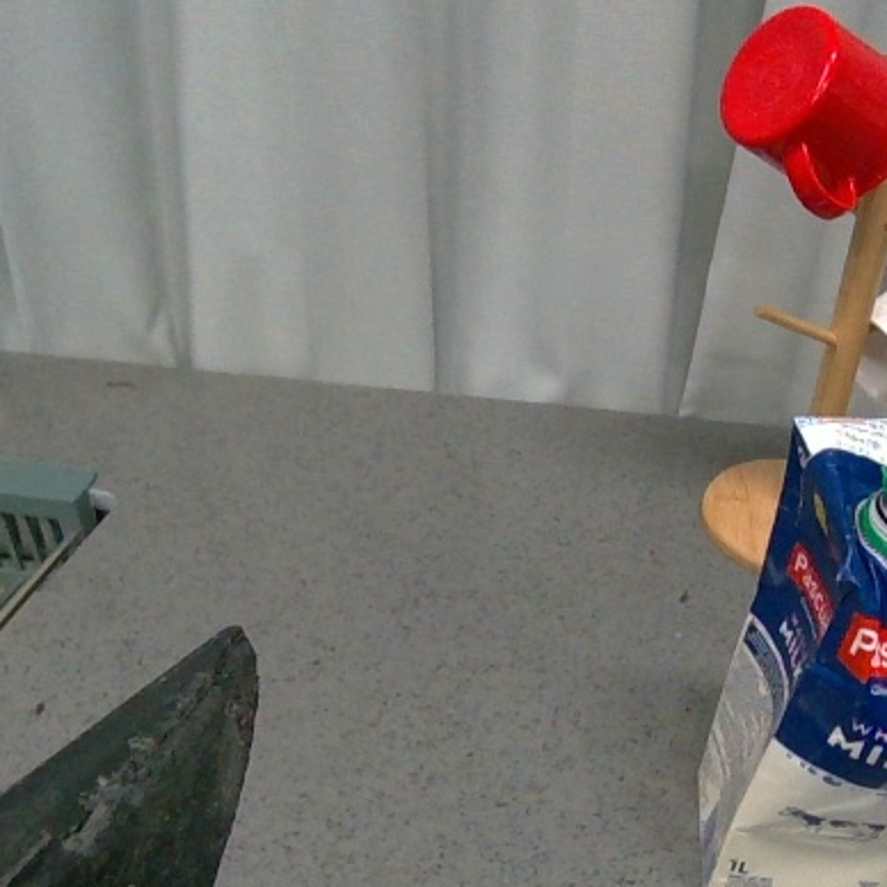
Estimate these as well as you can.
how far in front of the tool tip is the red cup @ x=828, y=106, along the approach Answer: 35.1 centimetres.
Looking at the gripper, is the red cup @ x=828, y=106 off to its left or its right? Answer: Right.
